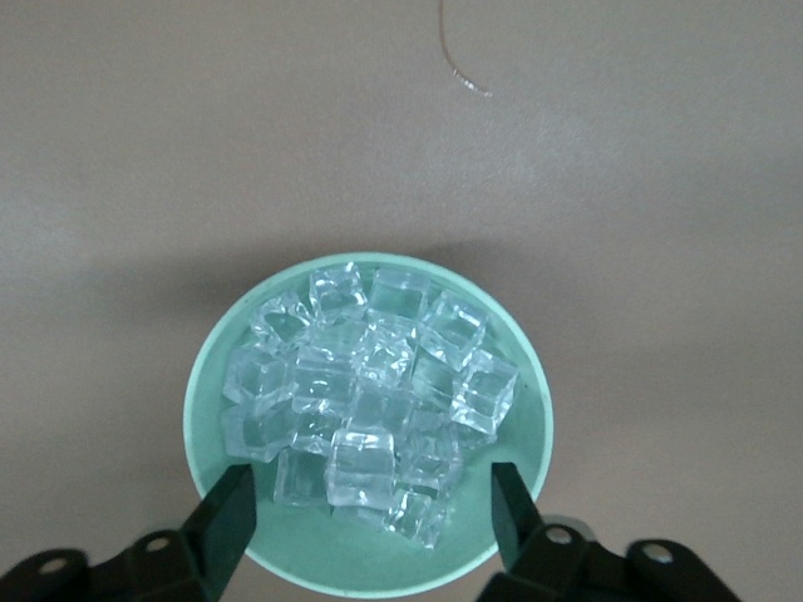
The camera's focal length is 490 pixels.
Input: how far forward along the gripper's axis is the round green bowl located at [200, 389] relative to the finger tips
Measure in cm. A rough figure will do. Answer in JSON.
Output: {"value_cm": 2}
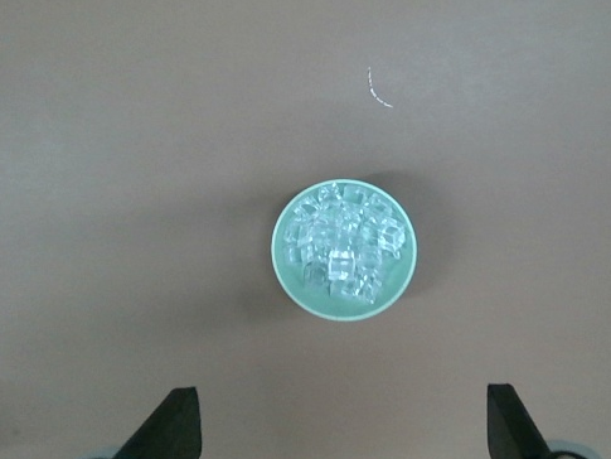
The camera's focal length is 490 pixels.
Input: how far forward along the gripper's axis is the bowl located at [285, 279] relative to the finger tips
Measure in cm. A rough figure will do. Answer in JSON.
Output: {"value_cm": 30}
